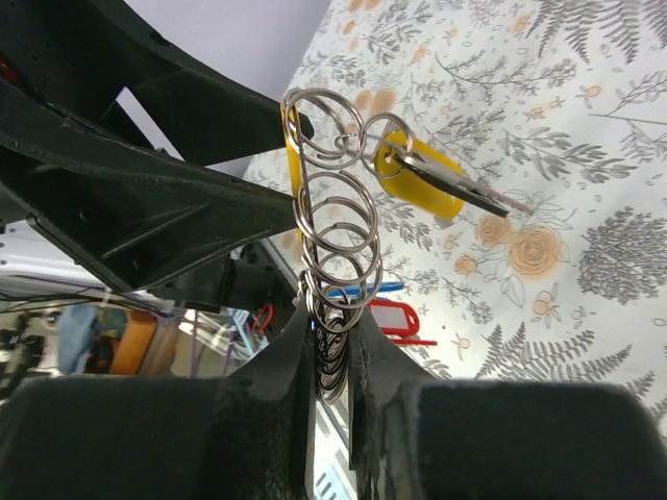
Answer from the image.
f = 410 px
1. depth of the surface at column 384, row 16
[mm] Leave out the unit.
516
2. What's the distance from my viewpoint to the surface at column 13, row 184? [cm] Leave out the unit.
13.4
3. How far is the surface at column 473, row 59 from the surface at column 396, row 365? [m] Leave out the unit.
0.392
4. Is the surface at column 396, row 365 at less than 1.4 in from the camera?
no
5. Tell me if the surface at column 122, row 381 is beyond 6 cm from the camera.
no
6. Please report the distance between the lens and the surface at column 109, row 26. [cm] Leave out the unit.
16.7
